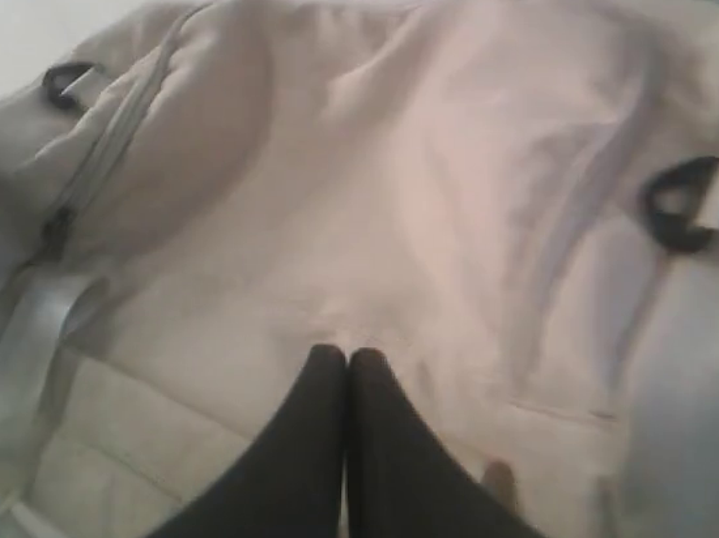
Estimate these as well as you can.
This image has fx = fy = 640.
- point-to-point distance point (520,48)–point (288,239) (inches): 7
- point (46,63) depth from viewpoint (inches): 27
- point (288,239) depth estimate (inches): 15
- extra camera distance point (551,13) compared to point (683,398) (inches): 4
- nearer of point (520,48) and point (582,349): point (582,349)
- 3D dist point (683,398) to point (46,63) (inches): 27
- point (106,141) → point (551,13) length (inches): 11
- distance from camera to point (106,141) (inches): 15
